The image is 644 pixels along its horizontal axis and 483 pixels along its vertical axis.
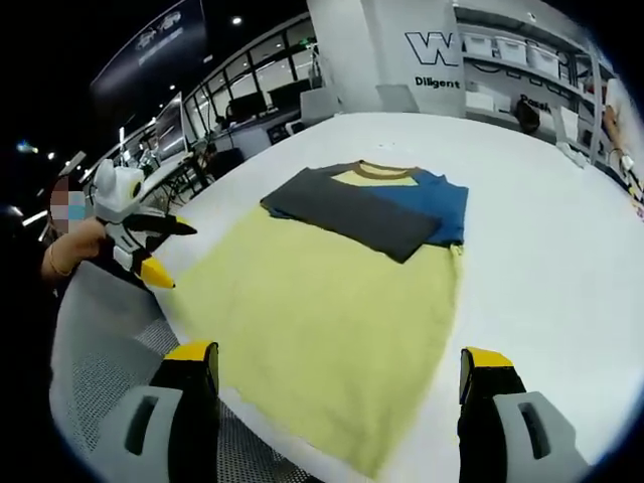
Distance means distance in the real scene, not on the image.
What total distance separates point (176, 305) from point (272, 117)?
2.44m

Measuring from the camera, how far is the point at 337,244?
26.5 centimetres

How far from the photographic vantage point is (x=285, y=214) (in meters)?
0.34

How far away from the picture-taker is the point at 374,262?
0.764 feet

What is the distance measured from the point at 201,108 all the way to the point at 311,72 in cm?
434.1

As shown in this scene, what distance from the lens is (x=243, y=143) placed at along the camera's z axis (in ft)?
6.81

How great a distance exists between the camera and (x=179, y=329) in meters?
0.21

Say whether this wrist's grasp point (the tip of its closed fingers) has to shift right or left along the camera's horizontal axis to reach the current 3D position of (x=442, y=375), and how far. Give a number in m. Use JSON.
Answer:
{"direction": "right", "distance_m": 0.076}

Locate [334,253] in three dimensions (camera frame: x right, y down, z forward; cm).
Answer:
(0.1, 0.2, 25.5)

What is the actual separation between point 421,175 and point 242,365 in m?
0.40

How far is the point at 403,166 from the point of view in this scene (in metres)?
0.40

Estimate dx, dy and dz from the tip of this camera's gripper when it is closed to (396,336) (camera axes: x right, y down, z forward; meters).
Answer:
(0.044, 0.018, 0.040)

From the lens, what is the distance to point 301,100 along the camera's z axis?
1.93 meters

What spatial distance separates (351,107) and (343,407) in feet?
9.05

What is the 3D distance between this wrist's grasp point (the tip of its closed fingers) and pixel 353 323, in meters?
0.06

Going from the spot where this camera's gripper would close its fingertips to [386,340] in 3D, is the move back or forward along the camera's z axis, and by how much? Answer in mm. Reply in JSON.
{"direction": "forward", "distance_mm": 39}

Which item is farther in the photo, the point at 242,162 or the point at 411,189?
the point at 242,162

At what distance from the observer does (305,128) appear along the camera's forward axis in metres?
2.08

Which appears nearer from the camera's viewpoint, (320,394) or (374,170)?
(320,394)

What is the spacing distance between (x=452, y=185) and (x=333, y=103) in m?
2.27

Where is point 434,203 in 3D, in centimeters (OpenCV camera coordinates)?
(14.8, -7.1, 28.2)

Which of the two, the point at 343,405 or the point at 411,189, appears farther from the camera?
the point at 411,189

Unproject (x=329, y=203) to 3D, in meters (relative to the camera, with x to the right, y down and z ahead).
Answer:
(-0.006, -0.076, 0.330)

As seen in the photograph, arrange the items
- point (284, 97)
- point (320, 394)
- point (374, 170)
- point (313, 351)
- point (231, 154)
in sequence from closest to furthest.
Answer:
1. point (320, 394)
2. point (313, 351)
3. point (374, 170)
4. point (231, 154)
5. point (284, 97)

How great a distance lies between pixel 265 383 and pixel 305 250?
16.7 cm

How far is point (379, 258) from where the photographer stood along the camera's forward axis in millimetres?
235

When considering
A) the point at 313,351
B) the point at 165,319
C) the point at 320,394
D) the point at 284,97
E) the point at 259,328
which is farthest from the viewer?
the point at 284,97
